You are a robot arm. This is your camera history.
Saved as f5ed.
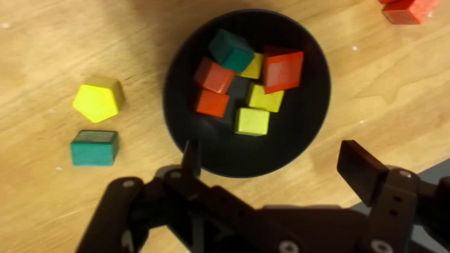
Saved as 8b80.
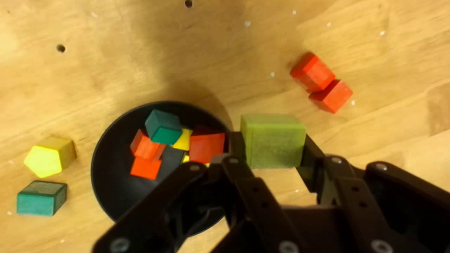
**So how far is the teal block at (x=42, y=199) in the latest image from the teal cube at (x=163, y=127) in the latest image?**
174 mm

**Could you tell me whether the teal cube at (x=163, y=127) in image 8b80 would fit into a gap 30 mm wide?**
No

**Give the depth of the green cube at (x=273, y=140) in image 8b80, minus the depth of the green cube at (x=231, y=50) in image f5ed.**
-93 mm

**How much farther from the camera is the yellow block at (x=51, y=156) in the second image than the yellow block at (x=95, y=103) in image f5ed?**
46 mm

